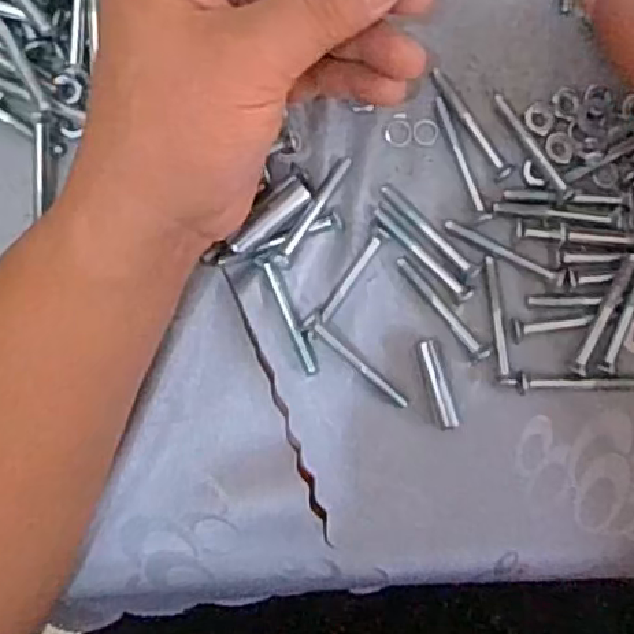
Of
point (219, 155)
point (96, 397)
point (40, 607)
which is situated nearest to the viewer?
point (219, 155)

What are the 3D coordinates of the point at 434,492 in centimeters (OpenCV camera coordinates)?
(5.2, 7.7, 35.4)

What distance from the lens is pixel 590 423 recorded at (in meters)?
0.351

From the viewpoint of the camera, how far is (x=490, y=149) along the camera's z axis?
351mm

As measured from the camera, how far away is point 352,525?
35.4 cm

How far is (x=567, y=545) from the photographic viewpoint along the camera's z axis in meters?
0.350

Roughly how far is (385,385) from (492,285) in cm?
6.3

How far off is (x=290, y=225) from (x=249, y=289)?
0.034 meters

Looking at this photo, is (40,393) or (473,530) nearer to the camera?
(40,393)

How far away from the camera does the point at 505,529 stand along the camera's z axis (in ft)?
1.156

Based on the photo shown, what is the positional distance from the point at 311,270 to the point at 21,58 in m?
0.141

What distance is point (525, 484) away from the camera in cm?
35.2

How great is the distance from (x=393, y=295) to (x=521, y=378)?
0.065m

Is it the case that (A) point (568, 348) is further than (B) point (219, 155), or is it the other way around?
(A) point (568, 348)

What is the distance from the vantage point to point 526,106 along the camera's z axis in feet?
1.156

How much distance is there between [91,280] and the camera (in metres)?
0.277

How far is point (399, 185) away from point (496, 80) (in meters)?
0.063

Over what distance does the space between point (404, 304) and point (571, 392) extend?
8.3 cm

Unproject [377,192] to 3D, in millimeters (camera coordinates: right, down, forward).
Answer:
(27, -54, 356)

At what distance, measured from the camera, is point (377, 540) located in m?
0.355

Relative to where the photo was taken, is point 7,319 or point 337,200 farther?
point 337,200

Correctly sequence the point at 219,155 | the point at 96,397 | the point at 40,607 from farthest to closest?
the point at 40,607, the point at 96,397, the point at 219,155

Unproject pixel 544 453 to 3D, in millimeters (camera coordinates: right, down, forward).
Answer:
(100, 60, 352)
